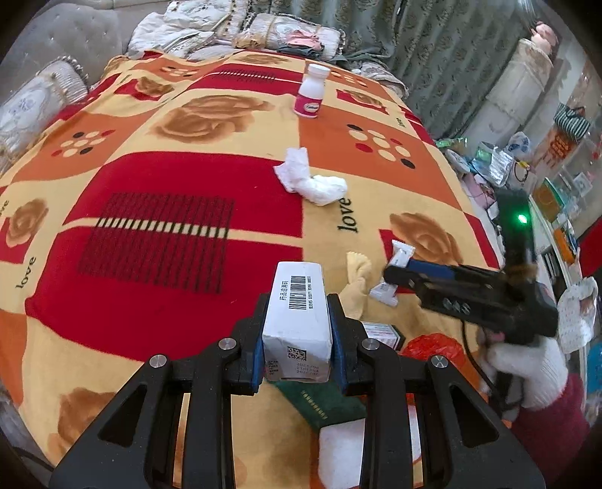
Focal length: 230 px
Does `assert z(the dark green packet at (323, 404)) >= z(the white tissue at (318, 189))` pass, with z the distance along the camera's optical axis?
No
Would `dist(the dark green packet at (323, 404)) < dist(the white tissue at (318, 189))` evaluate to true, with dist measured from the camera?
Yes
